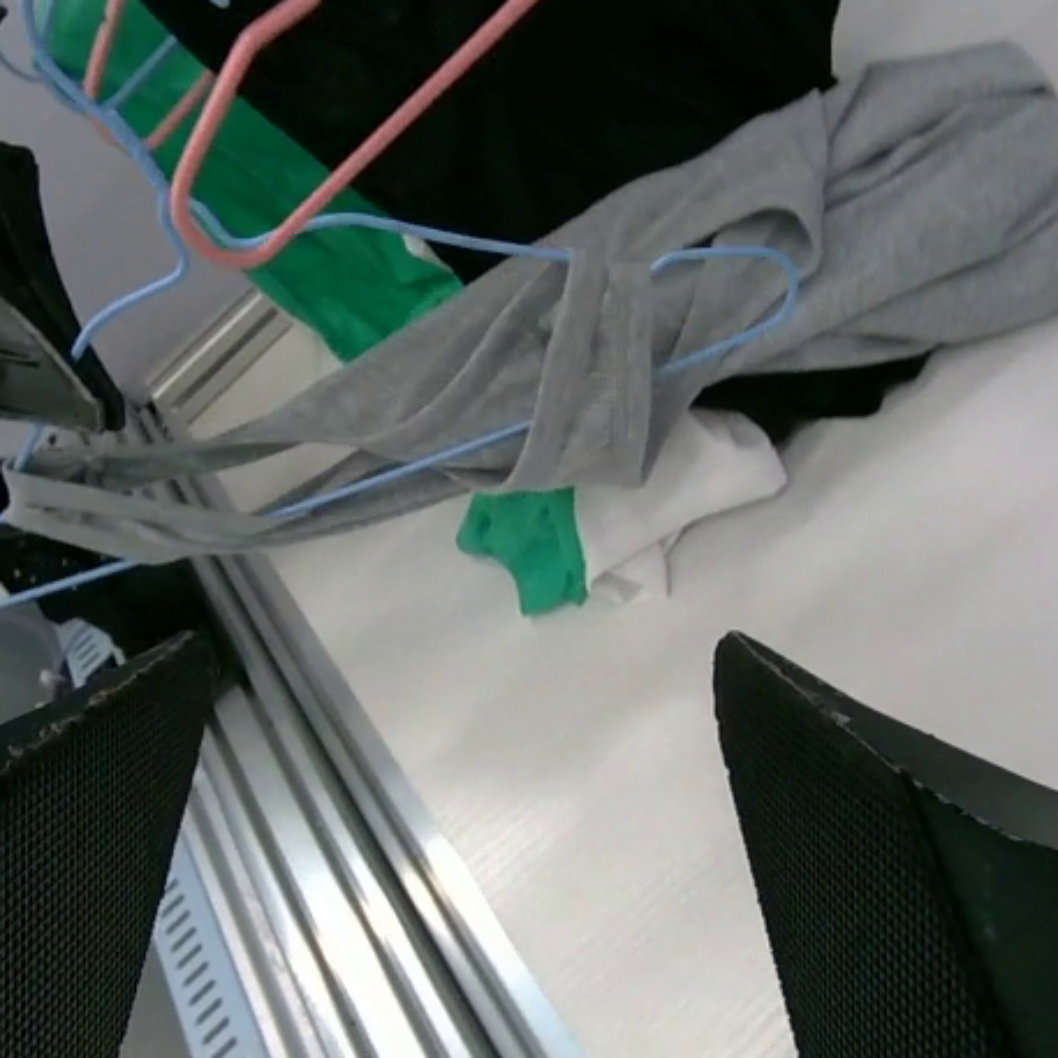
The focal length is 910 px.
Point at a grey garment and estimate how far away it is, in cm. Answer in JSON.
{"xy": [938, 204], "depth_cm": 45.1}
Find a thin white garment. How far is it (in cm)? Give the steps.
Pixel: (718, 464)
Opposite edges: (587, 566), (770, 440)
Apparent span = √((770 - 587)² + (566 - 440)²) = 222 px
Real span ≈ 11.0 cm
Depth = focal length × real span / apparent span = 910 × 11.0 / 222 = 45.1 cm
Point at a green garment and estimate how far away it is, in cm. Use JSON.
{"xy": [353, 283], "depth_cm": 55.5}
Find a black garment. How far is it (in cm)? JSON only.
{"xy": [642, 63], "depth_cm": 44.8}
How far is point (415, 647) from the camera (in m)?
0.527
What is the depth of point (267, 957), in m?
0.466
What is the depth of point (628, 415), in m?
0.383
